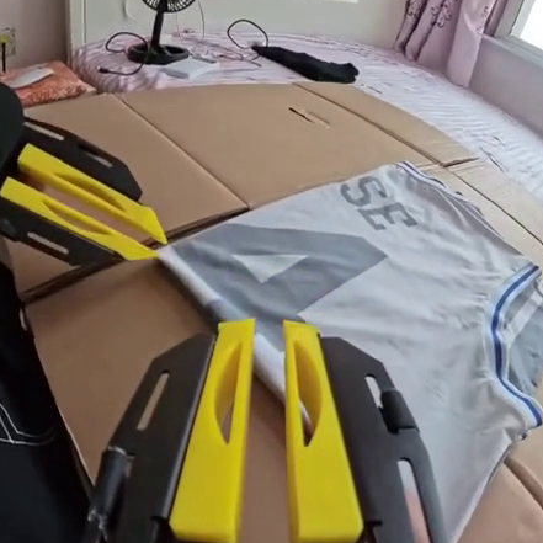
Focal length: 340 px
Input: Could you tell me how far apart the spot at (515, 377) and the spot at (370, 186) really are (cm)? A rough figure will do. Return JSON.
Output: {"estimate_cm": 37}
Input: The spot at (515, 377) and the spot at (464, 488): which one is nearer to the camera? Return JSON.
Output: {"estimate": "spot at (464, 488)"}
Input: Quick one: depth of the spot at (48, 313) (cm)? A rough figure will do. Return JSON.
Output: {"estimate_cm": 32}
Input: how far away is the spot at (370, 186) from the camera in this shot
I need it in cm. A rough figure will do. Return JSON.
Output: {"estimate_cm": 57}
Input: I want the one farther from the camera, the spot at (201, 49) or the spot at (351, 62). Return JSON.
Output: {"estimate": "spot at (351, 62)"}
